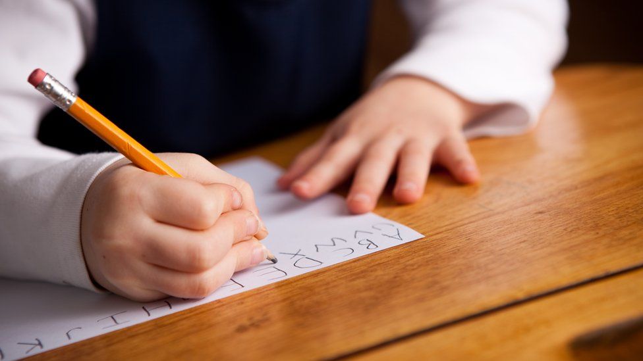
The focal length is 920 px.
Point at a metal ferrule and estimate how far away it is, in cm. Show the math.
Pixel: (56, 93)
Opposite edges: (42, 80), (72, 104)
Apparent size = √((72 − 42)² + (104 − 80)²) = 38 px
True size ≈ 1.4 cm
Distance = focal length × true size ÷ apparent size = 920 × 1.4 ÷ 38 = 33.9 cm
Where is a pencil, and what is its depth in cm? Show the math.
Pixel: (104, 127)
Opposite edges: (31, 74), (276, 260)
Apparent size = √((276 − 31)² + (260 − 74)²) = 308 px
True size ≈ 12.1 cm
Distance = focal length × true size ÷ apparent size = 920 × 12.1 ÷ 308 = 36.1 cm
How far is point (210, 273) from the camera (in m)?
0.359
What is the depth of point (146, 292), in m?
0.365
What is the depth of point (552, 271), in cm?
34.8
